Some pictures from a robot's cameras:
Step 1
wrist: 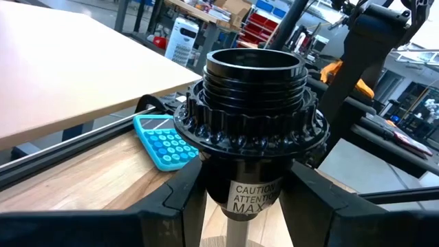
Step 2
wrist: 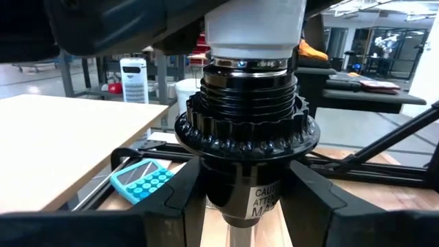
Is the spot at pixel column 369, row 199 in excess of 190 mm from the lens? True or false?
True.

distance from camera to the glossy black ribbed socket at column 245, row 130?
74 mm.

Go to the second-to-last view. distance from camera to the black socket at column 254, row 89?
71 mm.

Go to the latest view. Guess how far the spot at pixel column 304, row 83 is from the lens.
830 mm.

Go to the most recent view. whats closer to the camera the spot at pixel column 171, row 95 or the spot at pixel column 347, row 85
The spot at pixel column 347, row 85.

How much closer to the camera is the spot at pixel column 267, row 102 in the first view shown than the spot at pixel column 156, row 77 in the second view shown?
2528 mm.

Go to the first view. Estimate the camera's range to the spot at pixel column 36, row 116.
399 mm.

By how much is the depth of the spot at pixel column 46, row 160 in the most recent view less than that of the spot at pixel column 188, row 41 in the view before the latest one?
996 mm.

